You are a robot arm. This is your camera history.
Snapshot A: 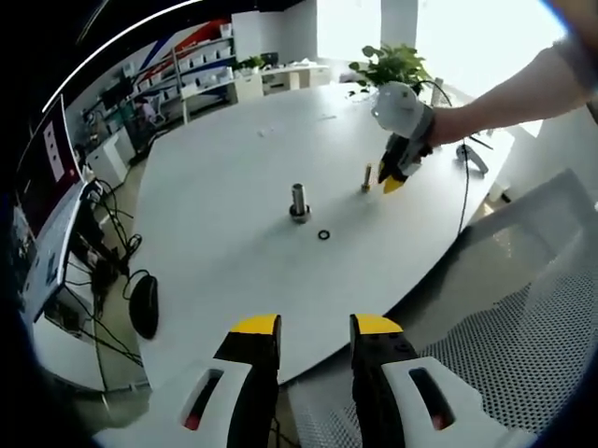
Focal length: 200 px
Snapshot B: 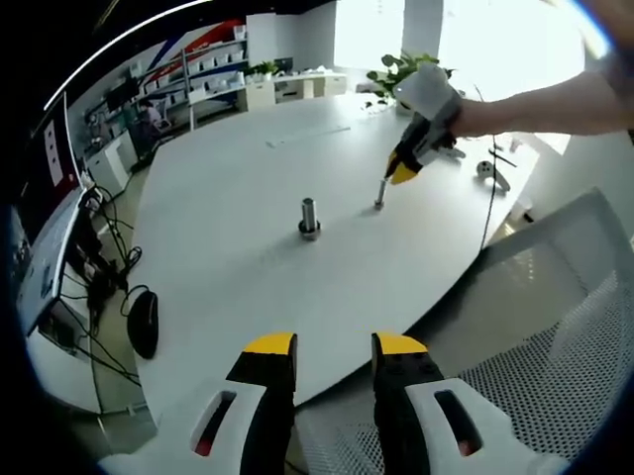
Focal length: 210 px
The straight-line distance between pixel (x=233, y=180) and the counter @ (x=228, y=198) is 72 mm.
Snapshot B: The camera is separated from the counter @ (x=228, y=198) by 410 mm.
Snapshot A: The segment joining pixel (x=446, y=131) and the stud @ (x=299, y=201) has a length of 258 mm.
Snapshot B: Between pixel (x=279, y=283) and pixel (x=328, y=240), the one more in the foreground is pixel (x=279, y=283).
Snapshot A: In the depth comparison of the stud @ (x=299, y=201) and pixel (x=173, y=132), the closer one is the stud @ (x=299, y=201).
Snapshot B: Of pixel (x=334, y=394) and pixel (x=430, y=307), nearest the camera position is pixel (x=334, y=394).
